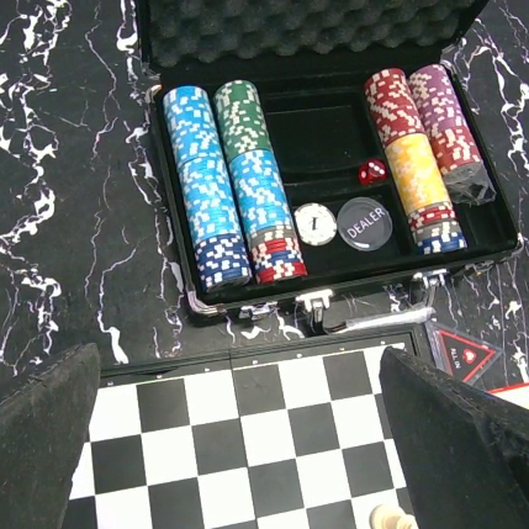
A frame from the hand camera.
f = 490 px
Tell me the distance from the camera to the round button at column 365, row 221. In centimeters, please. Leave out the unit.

43

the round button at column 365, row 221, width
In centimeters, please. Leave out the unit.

5

